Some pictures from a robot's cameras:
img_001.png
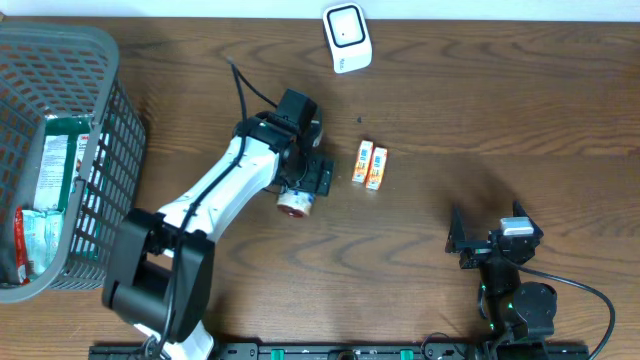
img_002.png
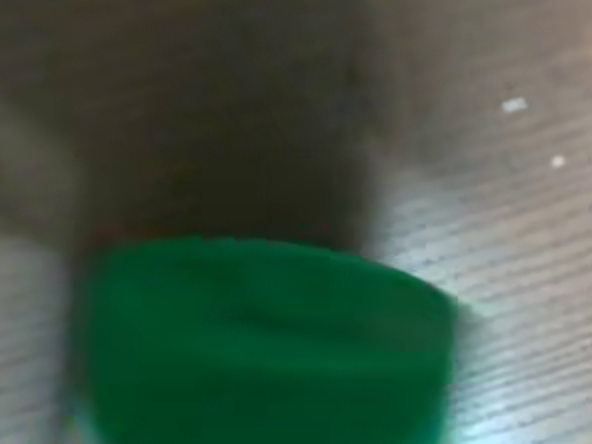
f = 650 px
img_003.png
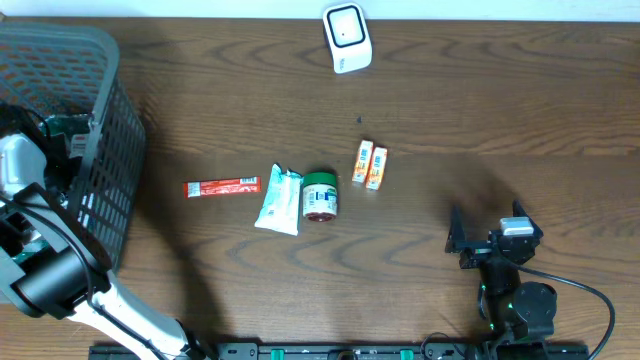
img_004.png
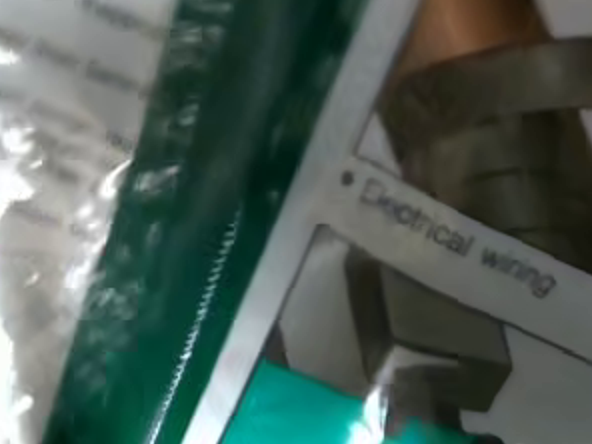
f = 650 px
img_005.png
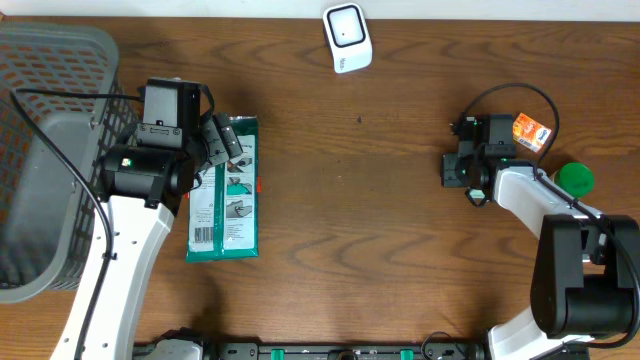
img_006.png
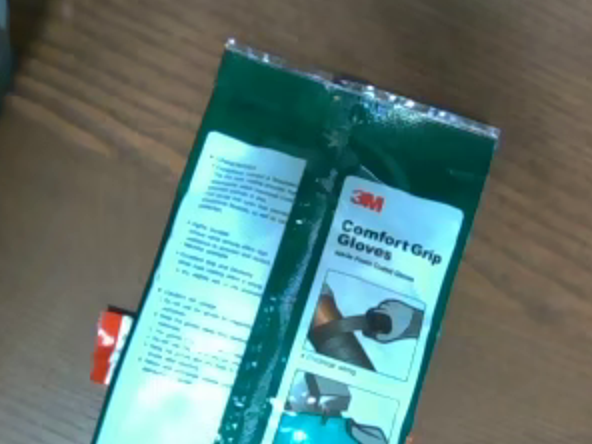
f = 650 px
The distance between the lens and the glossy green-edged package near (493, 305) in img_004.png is 7.7 centimetres.
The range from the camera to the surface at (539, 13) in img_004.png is 7.1 centimetres.
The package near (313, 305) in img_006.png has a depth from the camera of 29.6 centimetres.
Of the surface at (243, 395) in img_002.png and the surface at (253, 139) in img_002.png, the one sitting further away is the surface at (253, 139) in img_002.png.
